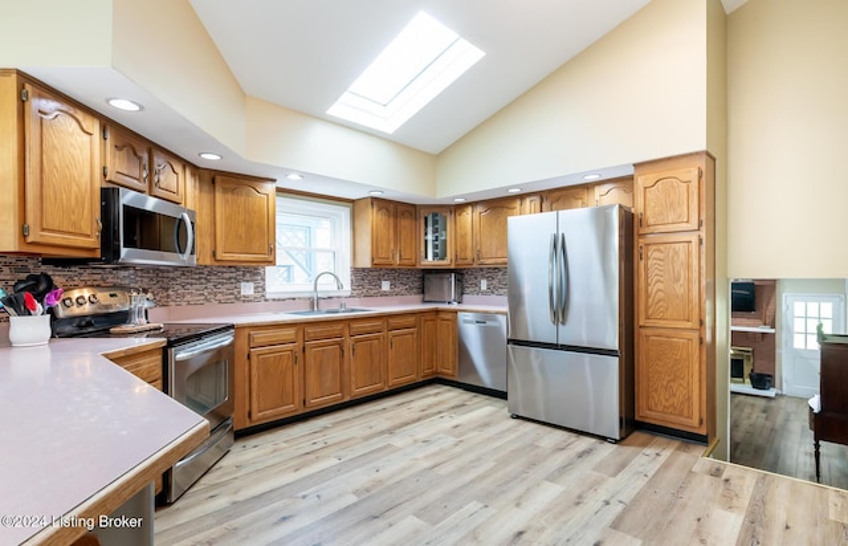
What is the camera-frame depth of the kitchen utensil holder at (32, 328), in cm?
192.8
